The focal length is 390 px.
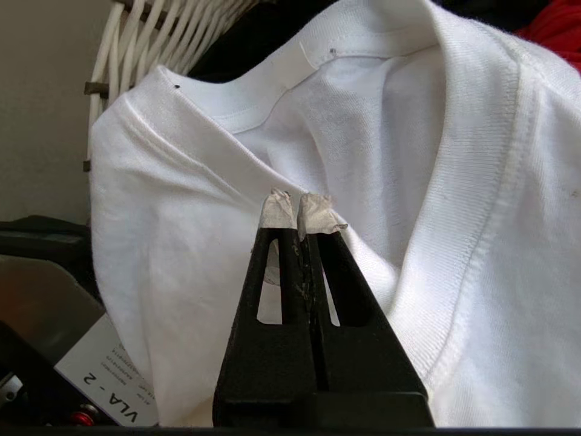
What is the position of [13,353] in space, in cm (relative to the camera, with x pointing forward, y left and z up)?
(34.8, 25.9, -12.7)

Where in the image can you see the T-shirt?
(508, 273)

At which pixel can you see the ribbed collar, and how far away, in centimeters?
(454, 182), 14.6 centimeters

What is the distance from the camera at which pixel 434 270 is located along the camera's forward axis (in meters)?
0.143

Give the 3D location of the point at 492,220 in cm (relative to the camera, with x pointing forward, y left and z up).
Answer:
(14.6, -7.2, -0.1)

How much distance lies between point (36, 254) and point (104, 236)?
0.633 ft

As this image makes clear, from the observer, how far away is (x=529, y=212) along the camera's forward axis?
0.144 meters

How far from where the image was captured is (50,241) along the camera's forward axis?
0.343m

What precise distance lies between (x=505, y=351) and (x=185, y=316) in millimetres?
122

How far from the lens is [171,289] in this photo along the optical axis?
0.544 feet

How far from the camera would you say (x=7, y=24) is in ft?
1.628

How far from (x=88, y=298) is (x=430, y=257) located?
0.275m

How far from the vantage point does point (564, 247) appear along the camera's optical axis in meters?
0.143

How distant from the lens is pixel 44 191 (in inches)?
22.15

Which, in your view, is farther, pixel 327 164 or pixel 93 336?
pixel 93 336

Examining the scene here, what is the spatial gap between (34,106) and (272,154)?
20.31 inches

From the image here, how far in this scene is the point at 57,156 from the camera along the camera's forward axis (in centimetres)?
54.2

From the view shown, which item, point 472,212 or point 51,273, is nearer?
point 472,212

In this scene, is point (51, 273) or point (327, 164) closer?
point (327, 164)
